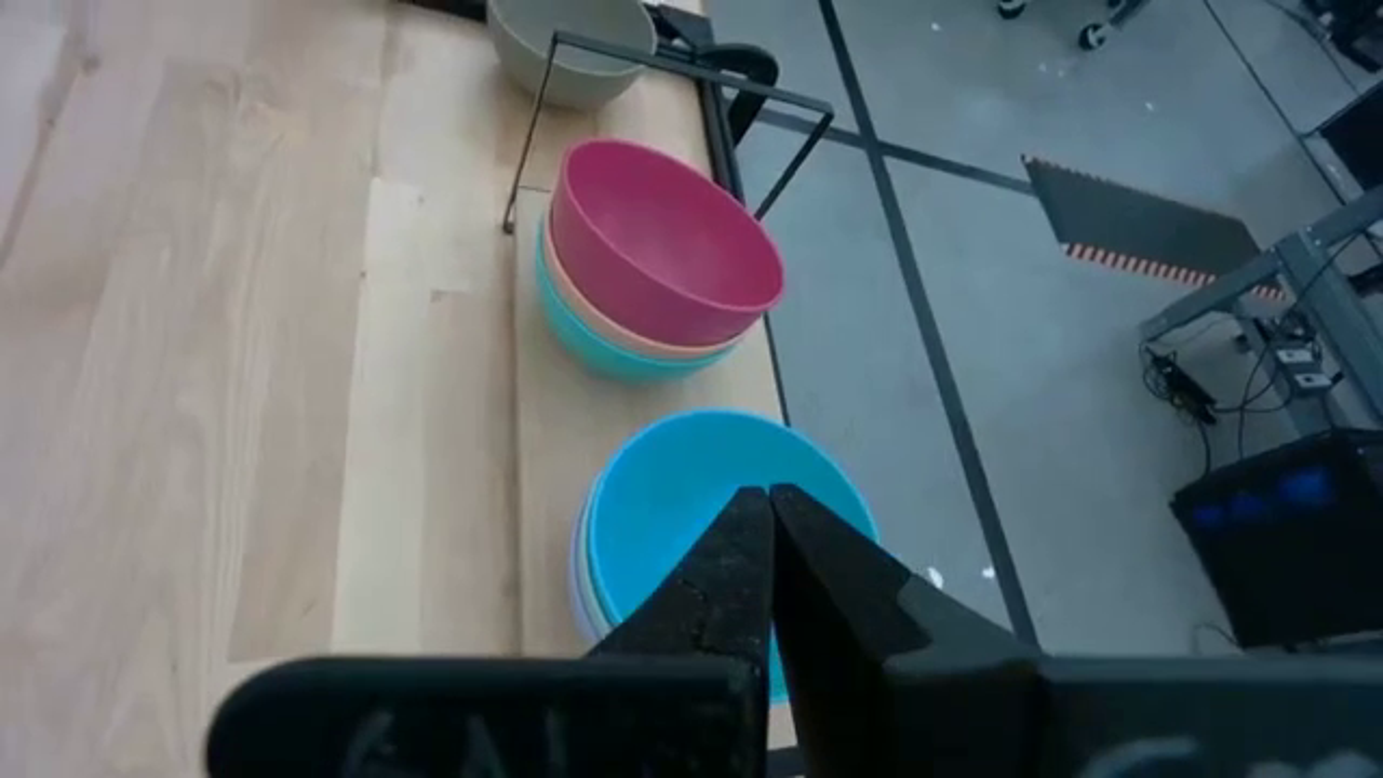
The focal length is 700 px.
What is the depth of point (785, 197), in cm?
200.9
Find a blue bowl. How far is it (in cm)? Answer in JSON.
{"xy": [707, 452], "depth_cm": 38.5}
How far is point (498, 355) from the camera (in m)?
0.50
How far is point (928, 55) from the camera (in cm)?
273.0
